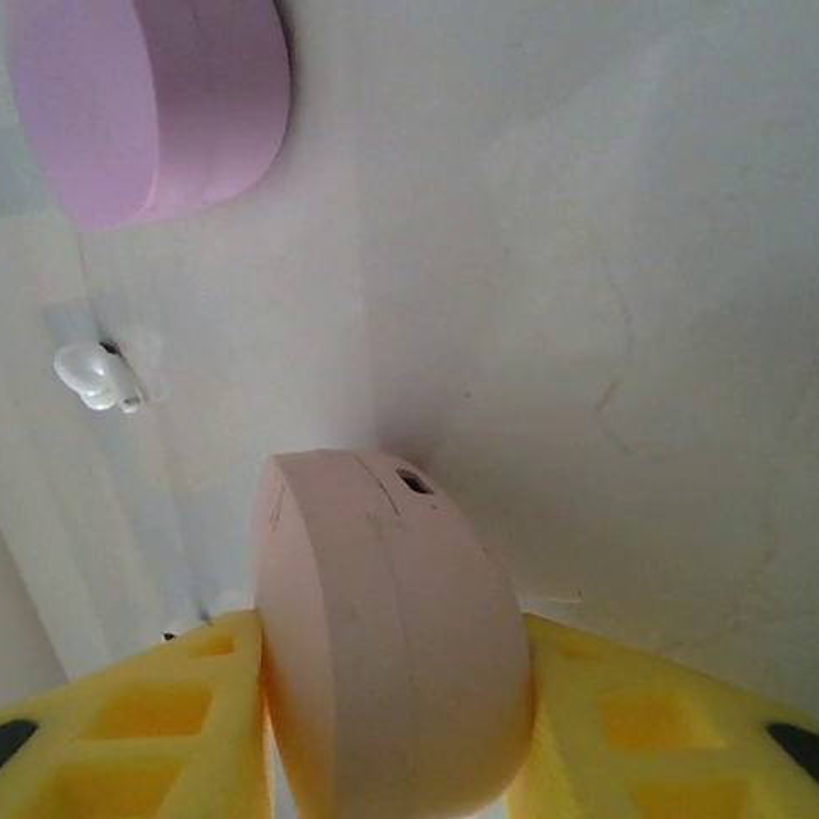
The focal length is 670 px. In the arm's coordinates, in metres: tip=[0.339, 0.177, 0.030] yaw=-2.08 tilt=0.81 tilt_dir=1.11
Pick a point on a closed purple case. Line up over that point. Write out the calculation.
Closed purple case: at (145, 103)
Spot straight below the gripper: (488, 583)
Error right in the image: about -0.040 m
Error up in the image: about 0.068 m
Image right, in the arm's axes = (cos(yaw), sin(yaw)) = (cos(-2.08), sin(-2.08)) = (-0.487, -0.873)
Image up, in the arm's axes = (-sin(yaw), cos(yaw)) = (0.873, -0.487)
Move = error right * image right + error up * image up = -0.040 * (-0.487, -0.873) + 0.068 * (0.873, -0.487) = (0.079, 0.002) m
New position = tip + move = (0.339, 0.177) + (0.079, 0.002) = (0.418, 0.179) m
Length of the move = sqrt(0.079^2 + 0.002^2) = 0.079 m
Lined up before moving (within 0.02 m)? 0.079 >= 0.02, so no
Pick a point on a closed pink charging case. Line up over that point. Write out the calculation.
Closed pink charging case: at (384, 632)
Spot straight below the gripper: (488, 583)
Error right in the image: about 0.011 m (measured parallel to the ground, though from here the point appears left of the landing spot)
Error up in the image: about 0.021 m (measured parallel to the ground, though from here the point appears below the landing spot)
Image right, in the arm's axes = (cos(yaw), sin(yaw)) = (cos(-2.08), sin(-2.08)) = (-0.487, -0.873)
Image up, in the arm's axes = (-sin(yaw), cos(yaw)) = (0.873, -0.487)
Move = error right * image right + error up * image up = 0.011 * (-0.487, -0.873) + 0.021 * (0.873, -0.487) = (0.013, -0.020) m
New position = tip + move = (0.339, 0.177) + (0.013, -0.020) = (0.352, 0.157) m
Length of the move = sqrt(0.013^2 + (-0.020)^2) = 0.024 m
Lined up before moving (within 0.02 m)? 0.024 >= 0.02, so no
